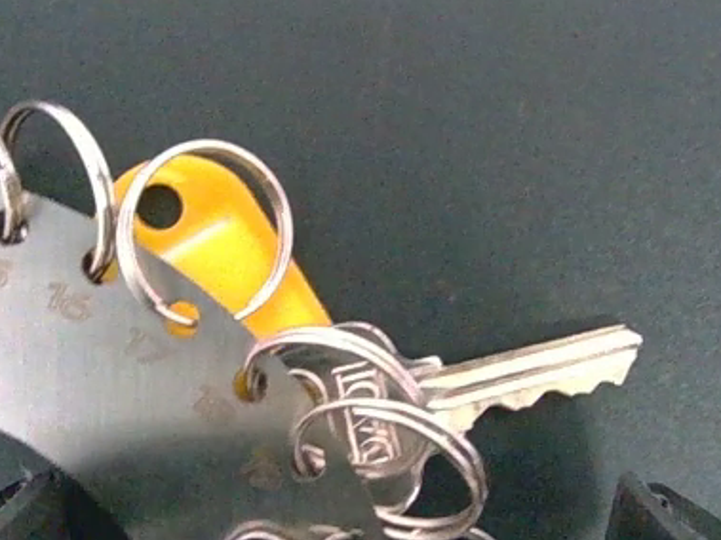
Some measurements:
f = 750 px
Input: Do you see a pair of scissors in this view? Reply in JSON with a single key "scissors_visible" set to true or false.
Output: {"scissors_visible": false}
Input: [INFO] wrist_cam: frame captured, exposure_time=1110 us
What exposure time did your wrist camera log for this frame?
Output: The logged exposure time was 1110 us.
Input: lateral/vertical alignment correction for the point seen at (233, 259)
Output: left: 0.014 m, up: 0.031 m
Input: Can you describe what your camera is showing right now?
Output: A silver key, a yellow-orange piece with a hole in it, and a curved metal plate with several metal rings through its edge lie on a dark surface.
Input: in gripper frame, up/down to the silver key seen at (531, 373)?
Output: up: 0.016 m
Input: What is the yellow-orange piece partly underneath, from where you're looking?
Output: The metal plate and its rings
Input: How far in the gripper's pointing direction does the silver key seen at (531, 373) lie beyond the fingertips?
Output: approximately 0.011 m
